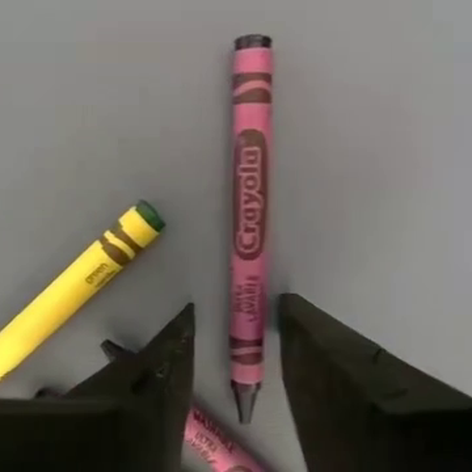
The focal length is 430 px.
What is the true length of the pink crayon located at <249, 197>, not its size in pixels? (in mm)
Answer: Roughly 94 millimetres.
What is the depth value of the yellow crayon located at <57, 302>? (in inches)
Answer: Looks like 3.8 inches.
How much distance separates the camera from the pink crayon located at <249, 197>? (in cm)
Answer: About 9.7 centimetres from the camera.
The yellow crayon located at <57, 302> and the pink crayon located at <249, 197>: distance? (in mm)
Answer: Straight line: 50 millimetres.
